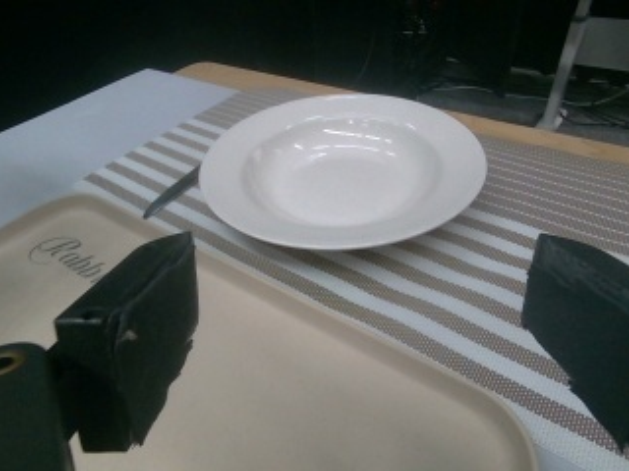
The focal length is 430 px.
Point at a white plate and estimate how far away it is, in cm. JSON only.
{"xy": [341, 171], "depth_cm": 35.9}
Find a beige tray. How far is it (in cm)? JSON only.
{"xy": [299, 397], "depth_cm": 21.6}
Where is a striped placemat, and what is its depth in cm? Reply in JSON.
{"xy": [429, 289], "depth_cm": 26.5}
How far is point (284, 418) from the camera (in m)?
0.208
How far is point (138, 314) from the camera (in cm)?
6.6
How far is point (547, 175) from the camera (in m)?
0.348
